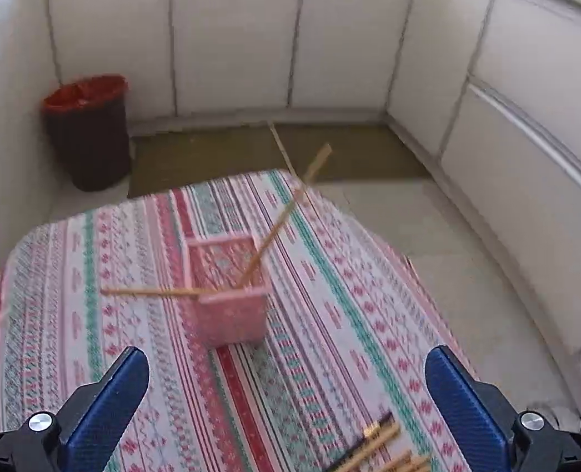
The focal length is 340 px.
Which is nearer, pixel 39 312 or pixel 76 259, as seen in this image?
pixel 39 312

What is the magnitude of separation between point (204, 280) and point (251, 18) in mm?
938

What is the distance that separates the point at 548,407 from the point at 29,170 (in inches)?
56.12

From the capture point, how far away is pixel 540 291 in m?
0.678

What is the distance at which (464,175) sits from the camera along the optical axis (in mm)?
926

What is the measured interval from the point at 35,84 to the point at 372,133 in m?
1.197

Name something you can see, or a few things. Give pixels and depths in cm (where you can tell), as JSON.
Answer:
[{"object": "striped tablecloth", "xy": [155, 393]}, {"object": "red liner", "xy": [87, 93], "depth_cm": 86.8}, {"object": "pink lattice holder", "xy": [230, 296], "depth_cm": 29.4}]

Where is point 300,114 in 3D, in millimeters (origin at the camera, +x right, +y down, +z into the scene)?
(37, -459, 1242)

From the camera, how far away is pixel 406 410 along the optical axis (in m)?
0.326

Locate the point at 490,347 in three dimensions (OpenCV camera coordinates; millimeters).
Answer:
(472, 256, 676)

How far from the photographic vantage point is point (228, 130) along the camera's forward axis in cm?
120.1

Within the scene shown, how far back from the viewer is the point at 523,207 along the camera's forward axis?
718mm

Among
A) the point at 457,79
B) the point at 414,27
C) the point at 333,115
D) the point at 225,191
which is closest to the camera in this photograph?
the point at 225,191

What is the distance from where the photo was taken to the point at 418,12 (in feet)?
3.105

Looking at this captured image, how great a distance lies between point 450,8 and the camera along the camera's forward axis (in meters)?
0.796

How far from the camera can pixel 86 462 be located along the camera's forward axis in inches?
2.30

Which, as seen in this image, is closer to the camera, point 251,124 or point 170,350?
point 170,350

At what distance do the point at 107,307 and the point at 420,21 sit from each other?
1211mm
